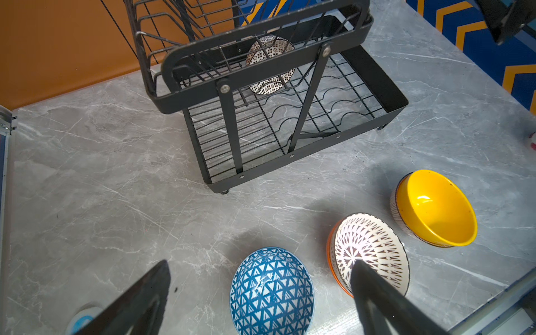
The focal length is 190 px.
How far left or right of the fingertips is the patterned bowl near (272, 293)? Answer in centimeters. Right by 1.6 centimeters.
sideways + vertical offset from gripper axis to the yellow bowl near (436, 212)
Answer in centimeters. Right by 29.8 centimeters; down by 12.5 centimeters.
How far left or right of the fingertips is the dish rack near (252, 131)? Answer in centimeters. Left by 2.2 centimeters.
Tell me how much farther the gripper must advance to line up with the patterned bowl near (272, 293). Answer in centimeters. 11.6 centimeters.
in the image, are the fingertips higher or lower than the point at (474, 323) Higher.
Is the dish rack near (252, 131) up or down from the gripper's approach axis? Down.
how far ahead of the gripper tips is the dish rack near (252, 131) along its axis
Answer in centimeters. 33.6 centimeters.
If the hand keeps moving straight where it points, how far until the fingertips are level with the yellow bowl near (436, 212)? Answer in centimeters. 18.8 centimeters.
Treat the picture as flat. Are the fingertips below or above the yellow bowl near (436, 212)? Below.
